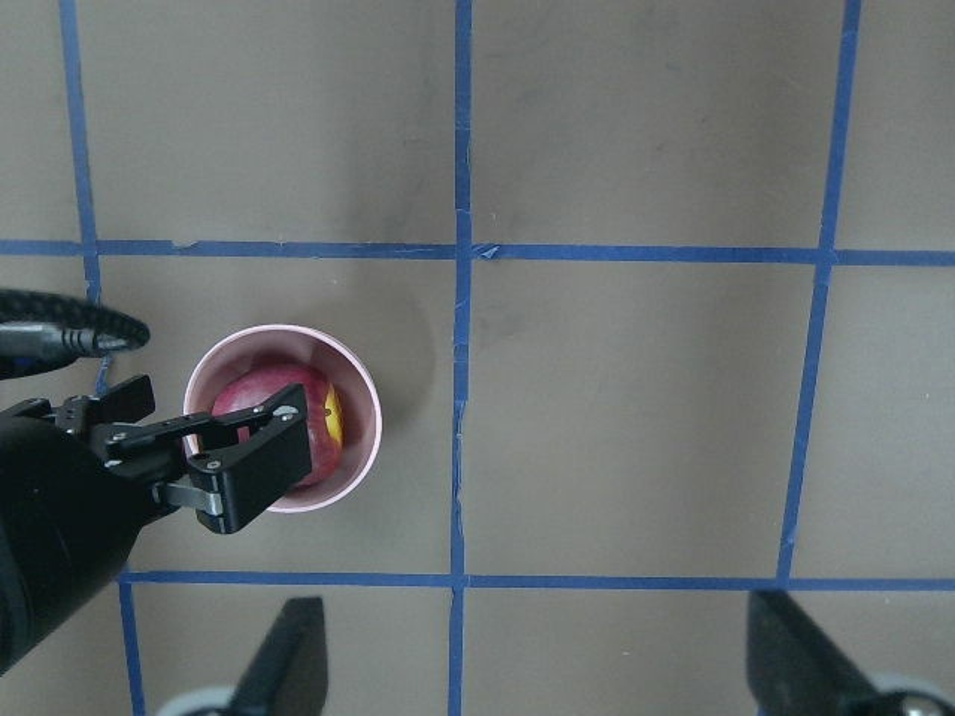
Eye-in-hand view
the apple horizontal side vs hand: Left.
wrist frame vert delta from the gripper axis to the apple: Up: 0.013 m.
